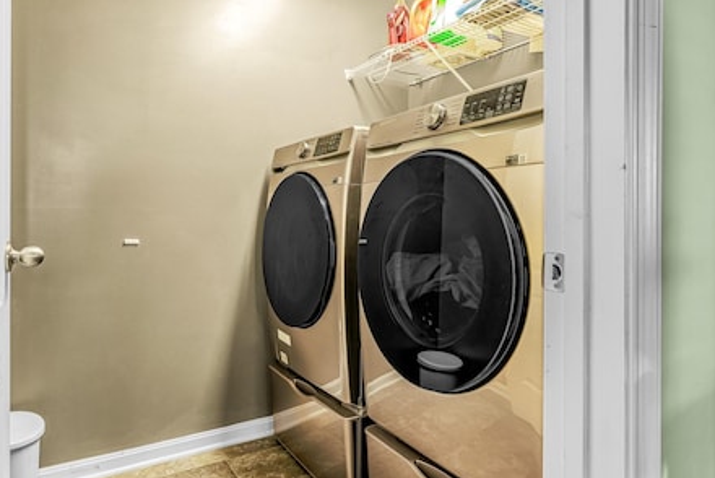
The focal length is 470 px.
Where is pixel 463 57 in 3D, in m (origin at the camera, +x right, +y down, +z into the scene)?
(0.50, -0.87, 2.26)

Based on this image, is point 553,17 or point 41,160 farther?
point 41,160

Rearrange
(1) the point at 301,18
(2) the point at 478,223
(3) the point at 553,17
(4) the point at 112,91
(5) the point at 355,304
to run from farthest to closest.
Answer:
(1) the point at 301,18, (4) the point at 112,91, (5) the point at 355,304, (2) the point at 478,223, (3) the point at 553,17

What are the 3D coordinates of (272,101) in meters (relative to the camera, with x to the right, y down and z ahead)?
(-0.43, -0.68, 2.29)

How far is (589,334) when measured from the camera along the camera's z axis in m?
0.73

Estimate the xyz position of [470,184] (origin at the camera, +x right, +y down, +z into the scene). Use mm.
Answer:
(253, -124, 1084)

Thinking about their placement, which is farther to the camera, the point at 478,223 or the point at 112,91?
the point at 112,91

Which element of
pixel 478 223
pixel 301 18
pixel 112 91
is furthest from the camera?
pixel 301 18

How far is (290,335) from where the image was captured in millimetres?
1914

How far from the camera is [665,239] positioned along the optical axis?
29.4 inches

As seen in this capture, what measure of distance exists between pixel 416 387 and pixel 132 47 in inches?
69.4

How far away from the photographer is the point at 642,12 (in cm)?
69

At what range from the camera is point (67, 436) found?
1811 millimetres

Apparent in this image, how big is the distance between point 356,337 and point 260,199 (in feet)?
3.17

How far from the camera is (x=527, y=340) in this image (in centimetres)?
98

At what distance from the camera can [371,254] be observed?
141 cm

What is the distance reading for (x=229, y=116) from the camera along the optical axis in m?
2.17

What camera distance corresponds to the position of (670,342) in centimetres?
76

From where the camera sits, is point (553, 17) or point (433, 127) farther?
point (433, 127)

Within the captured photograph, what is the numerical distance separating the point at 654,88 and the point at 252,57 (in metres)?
1.90

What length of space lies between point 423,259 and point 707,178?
610 millimetres

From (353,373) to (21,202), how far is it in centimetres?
139

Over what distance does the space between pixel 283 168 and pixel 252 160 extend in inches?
11.3
